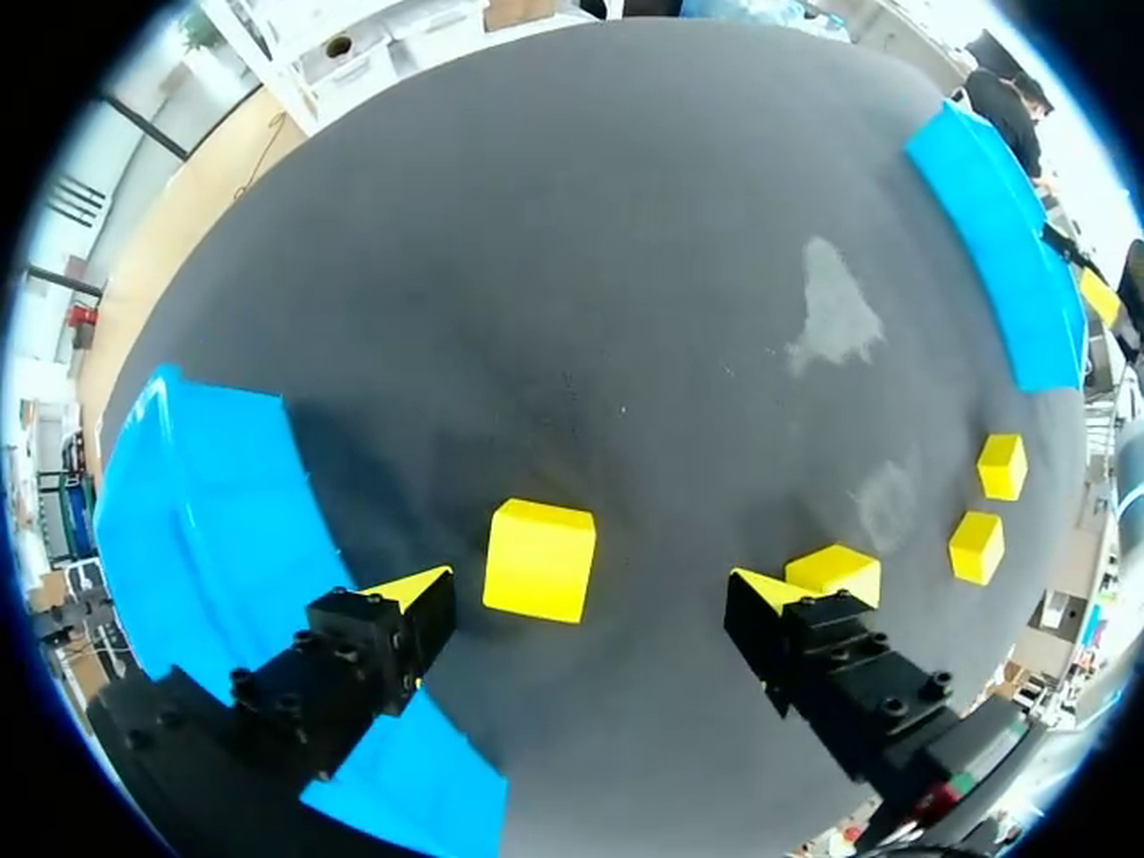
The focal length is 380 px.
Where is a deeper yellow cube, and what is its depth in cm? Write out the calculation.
Position in the image: (542, 544)
Edges: (489, 552), (588, 568)
Apparent size = √((588 - 489)² + (568 - 552)²) = 100 px
Physical size ≈ 2.9 cm
Distance = focal length × physical size / apparent size = 380 × 2.9 / 100 = 11.0 cm
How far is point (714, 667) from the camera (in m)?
0.135
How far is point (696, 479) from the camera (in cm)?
13.5
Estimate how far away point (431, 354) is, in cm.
13.1
